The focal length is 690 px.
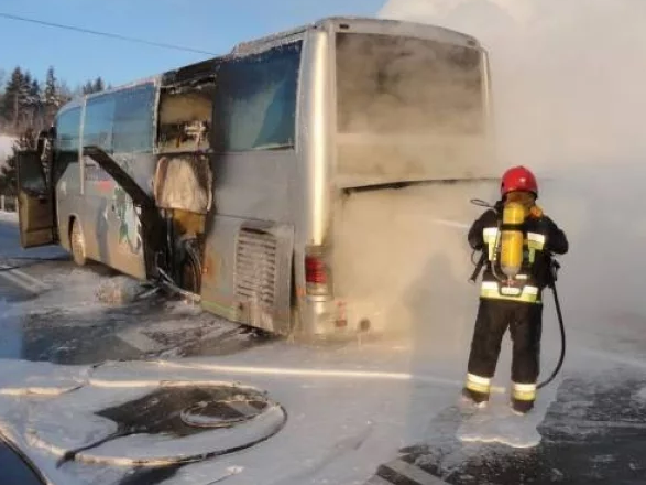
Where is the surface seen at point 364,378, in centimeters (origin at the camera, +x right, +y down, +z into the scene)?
(35, 111, 564)

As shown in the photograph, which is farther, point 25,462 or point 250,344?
point 250,344

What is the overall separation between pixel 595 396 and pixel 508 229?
1561mm

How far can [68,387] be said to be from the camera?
223 inches

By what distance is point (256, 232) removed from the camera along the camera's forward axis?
6.94 metres

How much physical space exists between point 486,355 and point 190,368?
108 inches

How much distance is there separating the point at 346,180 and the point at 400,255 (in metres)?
1.00

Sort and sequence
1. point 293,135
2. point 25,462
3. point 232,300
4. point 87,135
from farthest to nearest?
1. point 87,135
2. point 232,300
3. point 293,135
4. point 25,462

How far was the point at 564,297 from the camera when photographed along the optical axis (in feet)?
29.3

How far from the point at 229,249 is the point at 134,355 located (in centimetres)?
143

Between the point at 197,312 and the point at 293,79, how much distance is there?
3.82m

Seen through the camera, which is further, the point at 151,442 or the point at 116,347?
the point at 116,347

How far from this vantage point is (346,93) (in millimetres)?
6288

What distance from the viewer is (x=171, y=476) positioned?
3.95m

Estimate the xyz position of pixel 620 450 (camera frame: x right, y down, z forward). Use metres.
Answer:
(1.78, 1.24, 4.02)

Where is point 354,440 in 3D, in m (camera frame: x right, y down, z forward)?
(0.20, 1.23, 4.31)

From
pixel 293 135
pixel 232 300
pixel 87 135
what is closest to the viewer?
pixel 293 135

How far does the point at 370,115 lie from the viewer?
6485 millimetres

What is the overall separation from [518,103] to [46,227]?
30.9 ft

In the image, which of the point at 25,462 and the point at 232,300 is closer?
the point at 25,462

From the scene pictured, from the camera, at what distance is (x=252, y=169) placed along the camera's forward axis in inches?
275

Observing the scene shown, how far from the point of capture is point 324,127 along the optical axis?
6078mm

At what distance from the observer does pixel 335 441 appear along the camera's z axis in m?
4.31
